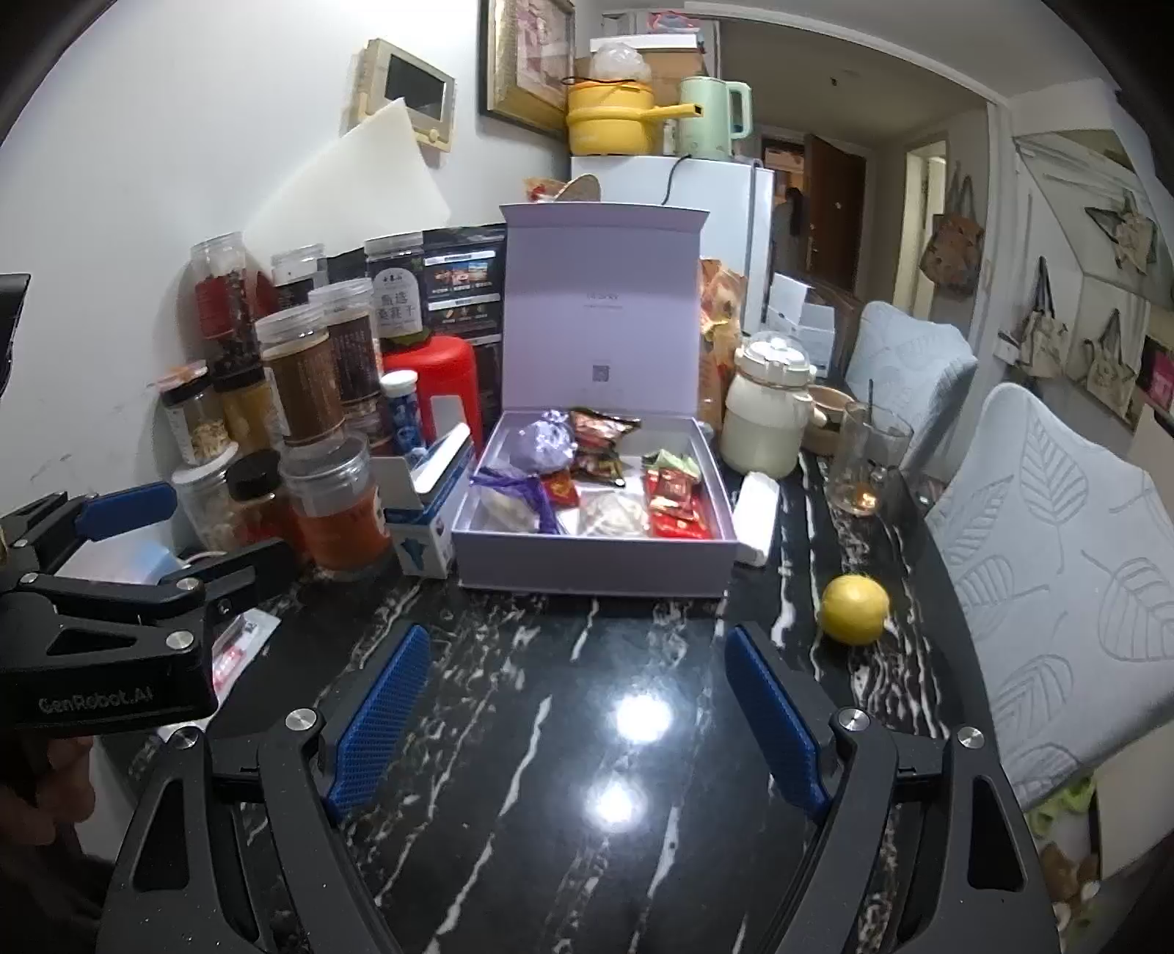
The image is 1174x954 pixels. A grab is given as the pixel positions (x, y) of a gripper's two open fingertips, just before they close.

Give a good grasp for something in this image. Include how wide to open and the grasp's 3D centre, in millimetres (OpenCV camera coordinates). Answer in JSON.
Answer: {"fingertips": [[806, 614], [887, 635]], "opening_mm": 75, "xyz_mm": [209, 96, 294]}

